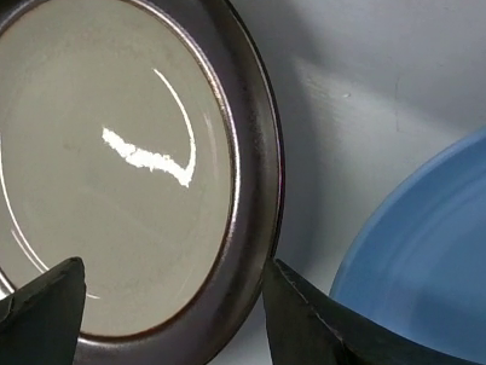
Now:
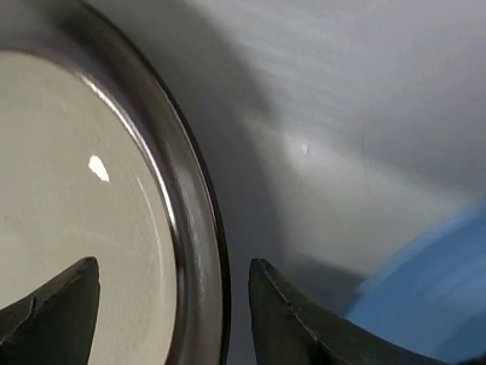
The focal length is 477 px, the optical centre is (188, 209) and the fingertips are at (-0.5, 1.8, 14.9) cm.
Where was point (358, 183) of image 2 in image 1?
[389, 122]
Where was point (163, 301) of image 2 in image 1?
[213, 218]
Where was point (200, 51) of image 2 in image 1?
[264, 6]
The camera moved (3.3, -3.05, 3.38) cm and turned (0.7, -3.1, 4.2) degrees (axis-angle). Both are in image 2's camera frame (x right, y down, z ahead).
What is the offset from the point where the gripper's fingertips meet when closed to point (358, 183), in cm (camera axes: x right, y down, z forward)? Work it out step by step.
Same point in image 1: (389, 122)
Lens distortion: small
Corrected for the turn = (389, 122) rotated by (-0.7, 3.1, -4.2) degrees = (413, 110)
Shift in y = 110 - 183 = -73 px
Pixels from centre = 110 - 209 = -99 px
Depth = (focal length * move down - pixels from centre * move ahead) / shift = (477 * (-3.05) - (-99) * 3.38) / (-73) = (-1454.85 - (-334.62)) / (-73) = -1120.23 / (-73) = 15.3 cm
Right of the camera = (x - centre x) * depth / focal length = (358 - 188) * 15.3 / 477 = 5.5 cm
Down from the camera = (y - centre y) * depth / focal length = (183 - 209) * 15.3 / 477 = -0.8 cm
Offset = (right, down, depth) - fingertips = (5.5, -0.8, 15.3) - (-0.5, 1.8, 14.9) = (6.0, -2.6, 0.4) cm
Between the fingers? no
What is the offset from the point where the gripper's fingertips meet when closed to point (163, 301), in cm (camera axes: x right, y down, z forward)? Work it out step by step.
Same point in image 1: (213, 218)
Lens distortion: small
Corrected for the turn = (213, 218) rotated by (-0.7, 3.1, -4.2) degrees = (240, 221)
Shift in y = 221 - 301 = -80 px
Pixels from centre = 221 - 209 = 12 px
Depth = (focal length * move down - pixels from centre * move ahead) / shift = (477 * (-3.05) - 12 * 3.38) / (-80) = (-1454.85 - 40.56) / (-80) = -1495.41 / (-80) = 18.7 cm
Right of the camera = (x - centre x) * depth / focal length = (163 - 188) * 18.7 / 477 = -1.0 cm
Down from the camera = (y - centre y) * depth / focal length = (301 - 209) * 18.7 / 477 = 3.6 cm
Offset = (right, down, depth) - fingertips = (-1.0, 3.6, 18.7) - (-0.5, 1.8, 14.9) = (-0.5, 1.8, 3.8) cm
Between the fingers? no
